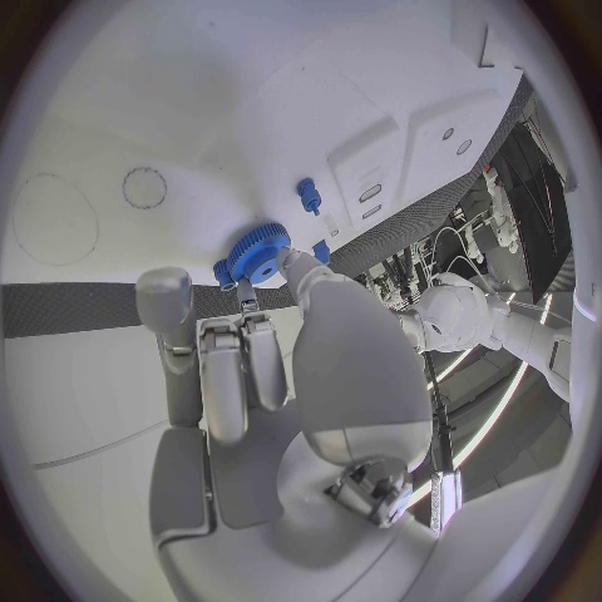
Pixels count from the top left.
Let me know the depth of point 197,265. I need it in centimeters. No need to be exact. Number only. 14
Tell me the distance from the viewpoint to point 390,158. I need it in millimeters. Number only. 104
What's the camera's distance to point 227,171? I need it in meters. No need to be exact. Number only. 0.08
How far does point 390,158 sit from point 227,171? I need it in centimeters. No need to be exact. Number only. 12
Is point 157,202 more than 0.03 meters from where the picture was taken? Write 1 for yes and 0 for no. 1
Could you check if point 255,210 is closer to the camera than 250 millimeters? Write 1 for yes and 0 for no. 1
